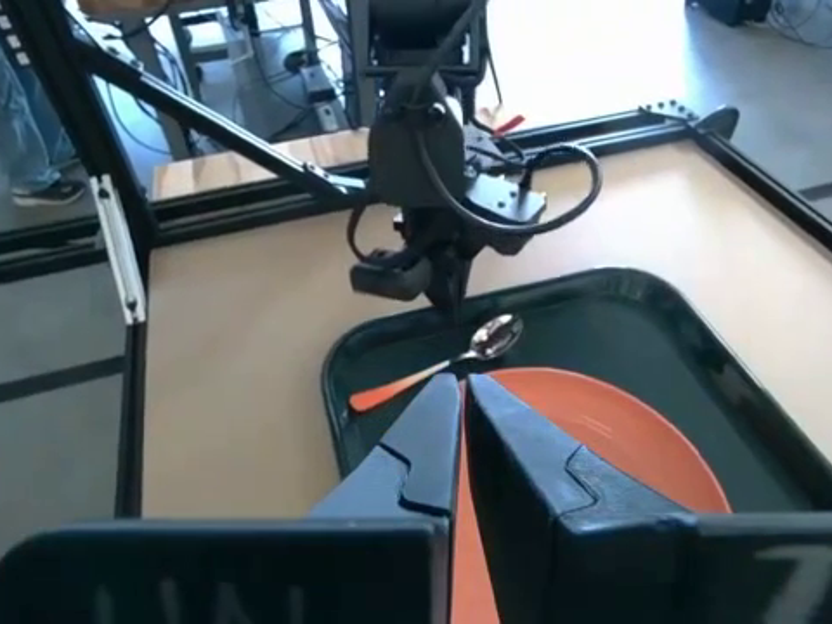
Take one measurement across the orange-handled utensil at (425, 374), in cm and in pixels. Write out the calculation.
Real size ≈ 18.2 cm
Endpoints: (359, 411), (522, 323)
Size in the image = √((522 - 359)² + (411 - 323)²) = 185 px
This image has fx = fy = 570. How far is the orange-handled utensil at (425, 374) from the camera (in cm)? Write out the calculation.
Depth = focal length × real size / size in the image = 570 × 18.2 / 185 = 56.1 cm
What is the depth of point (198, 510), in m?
0.457
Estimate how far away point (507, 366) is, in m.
0.553
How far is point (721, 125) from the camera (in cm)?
82.9
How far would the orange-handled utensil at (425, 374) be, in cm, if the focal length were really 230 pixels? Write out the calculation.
Depth = focal length × real size / size in the image = 230 × 18.2 / 185 = 22.6 cm
